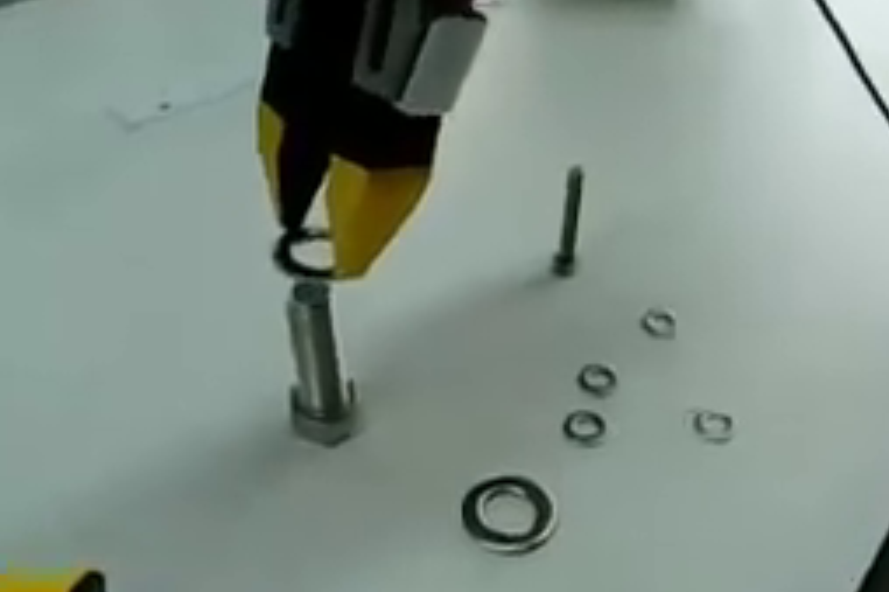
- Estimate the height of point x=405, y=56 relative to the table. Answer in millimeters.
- 165 mm
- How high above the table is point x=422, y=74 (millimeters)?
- 161 mm
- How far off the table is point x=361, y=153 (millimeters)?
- 135 mm
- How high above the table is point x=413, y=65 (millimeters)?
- 164 mm
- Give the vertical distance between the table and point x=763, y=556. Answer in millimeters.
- 0 mm
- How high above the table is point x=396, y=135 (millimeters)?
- 141 mm
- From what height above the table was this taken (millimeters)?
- 232 mm
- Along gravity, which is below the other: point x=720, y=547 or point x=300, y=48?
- point x=720, y=547
